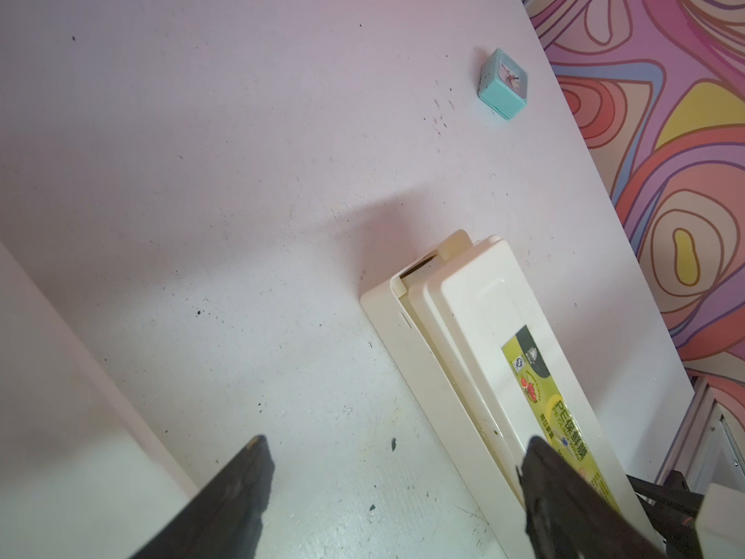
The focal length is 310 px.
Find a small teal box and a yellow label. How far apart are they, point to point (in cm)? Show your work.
Small teal box: pixel (504, 78), depth: about 39.9 cm
Yellow label: pixel (564, 435), depth: about 22.9 cm
Difference across the image: about 34.5 cm
Depth difference = 39.9 - 22.9 = 17.0 cm
Distance = sqrt(difference across the image^2 + depth difference^2) = sqrt(34.5^2 + 17.0^2) = 38.5 cm
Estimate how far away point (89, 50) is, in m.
0.216
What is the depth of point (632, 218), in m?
0.562
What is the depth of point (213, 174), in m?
0.237
